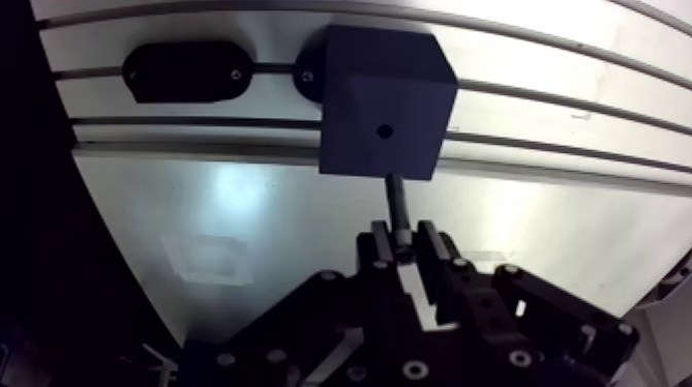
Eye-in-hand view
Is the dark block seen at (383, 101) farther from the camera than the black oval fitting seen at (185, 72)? No
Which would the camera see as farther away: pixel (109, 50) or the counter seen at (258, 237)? Probably the counter seen at (258, 237).
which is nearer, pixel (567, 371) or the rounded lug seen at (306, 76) Pixel (567, 371), I think.
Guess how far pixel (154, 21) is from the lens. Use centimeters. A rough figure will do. Estimated at 24 centimetres.
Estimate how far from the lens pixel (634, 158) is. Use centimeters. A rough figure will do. 34 centimetres from the camera.
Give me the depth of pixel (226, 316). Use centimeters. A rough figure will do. 53 centimetres from the camera.
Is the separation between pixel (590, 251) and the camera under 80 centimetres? Yes
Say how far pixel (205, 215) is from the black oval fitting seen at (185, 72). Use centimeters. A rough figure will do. My estimate is 16 centimetres.
